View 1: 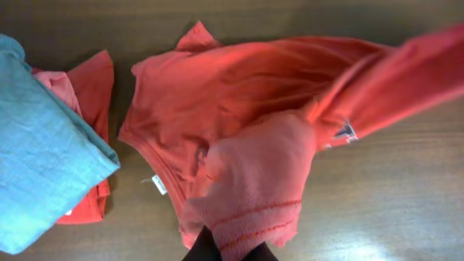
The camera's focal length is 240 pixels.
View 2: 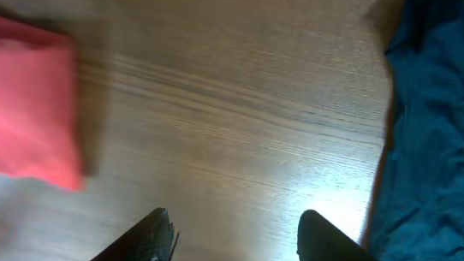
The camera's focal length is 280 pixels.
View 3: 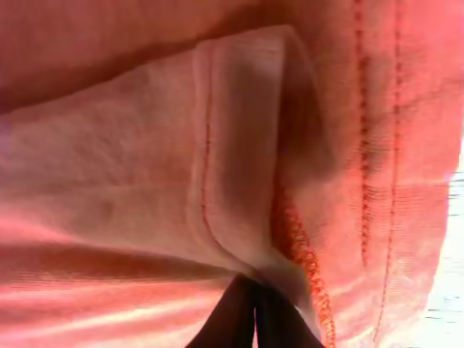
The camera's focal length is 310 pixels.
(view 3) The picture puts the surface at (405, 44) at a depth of 2.2 in.
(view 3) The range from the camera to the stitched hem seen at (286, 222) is 3.1 in.
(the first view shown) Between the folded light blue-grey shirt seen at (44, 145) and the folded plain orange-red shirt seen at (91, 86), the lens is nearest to the folded light blue-grey shirt.
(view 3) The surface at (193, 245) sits 3.5 in from the camera.
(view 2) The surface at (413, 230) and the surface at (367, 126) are 4.5 in apart.
